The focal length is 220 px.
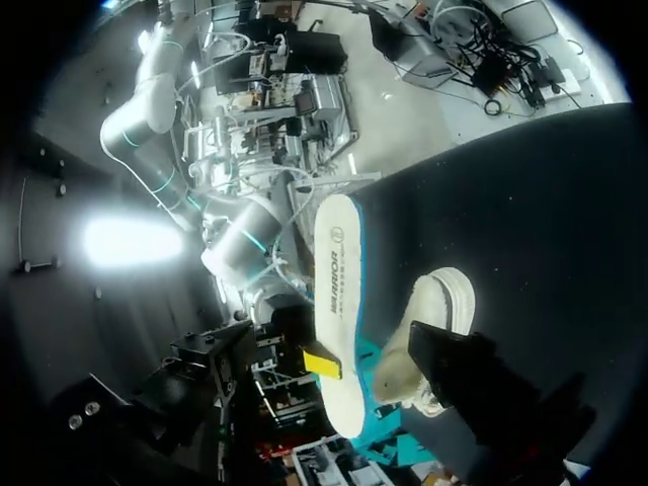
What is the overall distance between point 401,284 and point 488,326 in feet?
0.643

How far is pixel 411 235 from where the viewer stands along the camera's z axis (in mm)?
321

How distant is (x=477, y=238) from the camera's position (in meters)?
0.199

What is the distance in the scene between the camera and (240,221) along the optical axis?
388 millimetres

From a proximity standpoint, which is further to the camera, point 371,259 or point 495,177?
point 371,259

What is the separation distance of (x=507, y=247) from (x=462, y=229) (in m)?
0.068

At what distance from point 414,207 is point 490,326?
203mm

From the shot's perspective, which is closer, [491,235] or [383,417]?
[491,235]

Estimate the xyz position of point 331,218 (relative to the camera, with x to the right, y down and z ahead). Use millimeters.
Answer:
(6, -19, 173)

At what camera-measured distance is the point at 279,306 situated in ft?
0.893

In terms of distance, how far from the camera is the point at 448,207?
23.5cm

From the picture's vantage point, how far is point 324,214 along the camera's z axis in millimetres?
182

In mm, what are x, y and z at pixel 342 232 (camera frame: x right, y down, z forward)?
(14, -7, 159)

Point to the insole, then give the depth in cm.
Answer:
(339, 295), 16.5 cm

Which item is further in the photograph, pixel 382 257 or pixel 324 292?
pixel 382 257

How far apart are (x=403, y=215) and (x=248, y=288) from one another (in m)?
0.309

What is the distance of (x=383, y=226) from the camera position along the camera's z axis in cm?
40.1

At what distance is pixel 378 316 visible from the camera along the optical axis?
49.5 centimetres
